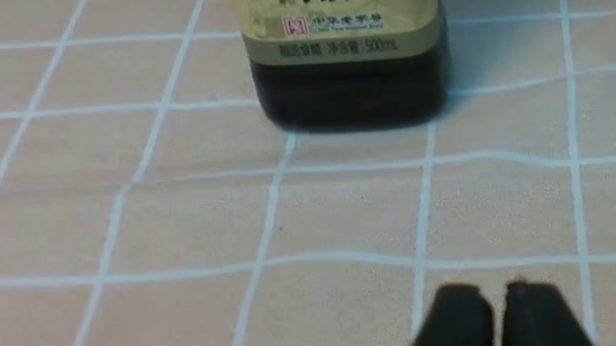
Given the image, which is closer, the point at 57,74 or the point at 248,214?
the point at 248,214

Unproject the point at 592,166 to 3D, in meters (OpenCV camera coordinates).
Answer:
(0.090, -0.002, 0.315)

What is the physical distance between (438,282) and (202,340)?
2.67 inches

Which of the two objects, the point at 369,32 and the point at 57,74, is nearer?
the point at 369,32

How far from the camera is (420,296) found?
0.962ft

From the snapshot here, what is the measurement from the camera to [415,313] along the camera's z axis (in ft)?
0.949

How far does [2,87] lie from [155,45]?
0.057m

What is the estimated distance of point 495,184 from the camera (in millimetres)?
318

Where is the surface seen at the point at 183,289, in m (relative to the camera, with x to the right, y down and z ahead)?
(-0.036, 0.034, 0.311)

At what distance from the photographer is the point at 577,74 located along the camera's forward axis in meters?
0.348

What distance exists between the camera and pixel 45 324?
1.025 ft

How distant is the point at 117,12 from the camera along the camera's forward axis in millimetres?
428

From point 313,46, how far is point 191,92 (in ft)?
0.242

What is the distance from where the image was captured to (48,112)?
387 mm

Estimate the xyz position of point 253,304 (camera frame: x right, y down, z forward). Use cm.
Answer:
(-1.5, 3.8, 30.2)

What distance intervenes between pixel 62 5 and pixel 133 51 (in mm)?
51

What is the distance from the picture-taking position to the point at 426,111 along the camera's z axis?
33.8 cm

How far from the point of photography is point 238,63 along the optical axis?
15.33 inches

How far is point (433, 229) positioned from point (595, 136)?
0.065m

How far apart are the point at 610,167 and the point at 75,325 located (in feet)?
0.546
